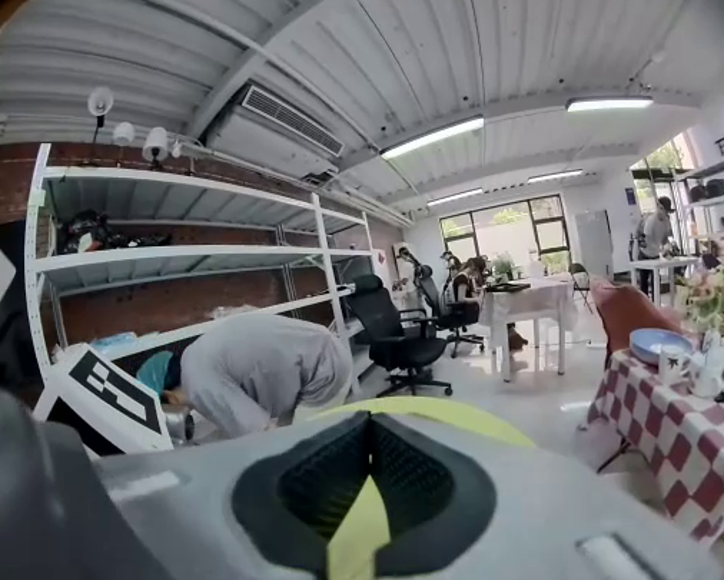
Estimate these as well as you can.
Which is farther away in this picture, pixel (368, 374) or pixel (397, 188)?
Pixel (397, 188).
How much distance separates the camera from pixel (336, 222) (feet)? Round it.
Around 8 feet.
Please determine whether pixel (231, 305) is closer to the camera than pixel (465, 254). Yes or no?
Yes.
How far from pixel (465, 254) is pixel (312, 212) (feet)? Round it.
Around 15 feet.
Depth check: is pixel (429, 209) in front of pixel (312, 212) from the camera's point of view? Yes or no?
No.
